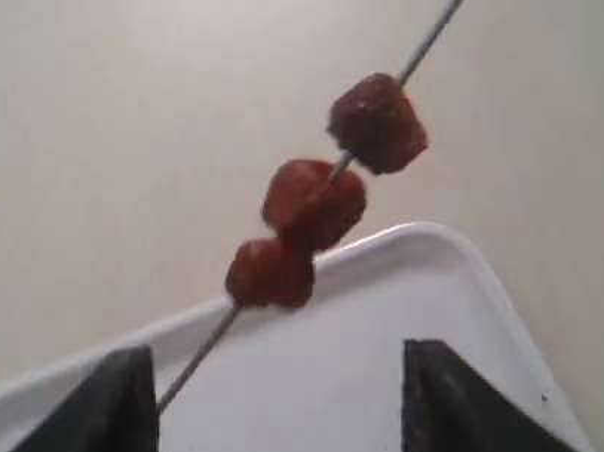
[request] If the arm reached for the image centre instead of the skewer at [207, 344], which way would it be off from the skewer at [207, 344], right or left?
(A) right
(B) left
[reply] A
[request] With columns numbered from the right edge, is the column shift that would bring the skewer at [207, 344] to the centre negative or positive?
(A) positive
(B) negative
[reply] B
